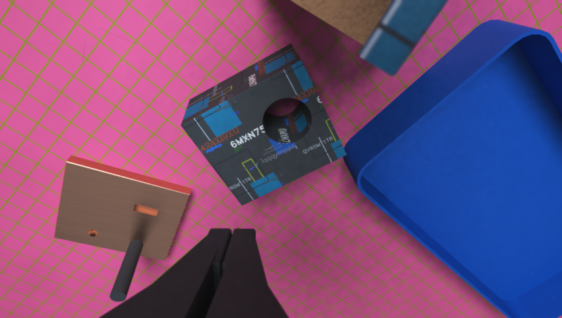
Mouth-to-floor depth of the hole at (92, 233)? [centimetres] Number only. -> 0.6
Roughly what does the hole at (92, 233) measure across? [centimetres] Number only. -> 0.8
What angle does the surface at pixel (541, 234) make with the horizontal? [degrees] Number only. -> 0
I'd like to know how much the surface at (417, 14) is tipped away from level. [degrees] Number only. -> 26
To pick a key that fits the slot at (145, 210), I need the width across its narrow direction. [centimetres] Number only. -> 0.7
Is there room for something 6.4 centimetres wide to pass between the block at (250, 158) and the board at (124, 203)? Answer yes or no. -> No.
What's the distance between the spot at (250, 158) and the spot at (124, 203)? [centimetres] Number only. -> 12.3
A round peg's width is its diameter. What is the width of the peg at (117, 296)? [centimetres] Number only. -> 1.1
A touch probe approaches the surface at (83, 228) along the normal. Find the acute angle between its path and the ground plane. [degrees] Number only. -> 90
